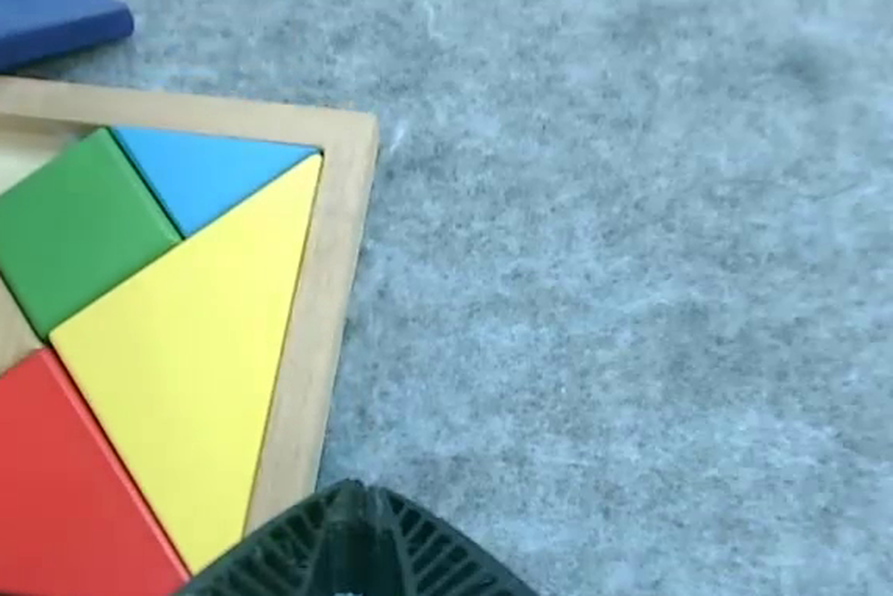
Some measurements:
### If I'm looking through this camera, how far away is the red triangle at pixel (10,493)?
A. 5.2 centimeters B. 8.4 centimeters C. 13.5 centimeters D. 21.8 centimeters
C

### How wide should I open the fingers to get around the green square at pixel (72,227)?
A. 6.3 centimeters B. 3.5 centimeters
B

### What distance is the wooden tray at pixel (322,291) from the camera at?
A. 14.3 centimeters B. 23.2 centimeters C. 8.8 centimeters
A

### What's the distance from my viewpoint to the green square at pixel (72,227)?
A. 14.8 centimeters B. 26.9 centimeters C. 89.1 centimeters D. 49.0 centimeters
A

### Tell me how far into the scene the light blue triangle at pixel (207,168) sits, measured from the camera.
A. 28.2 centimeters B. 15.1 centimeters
B

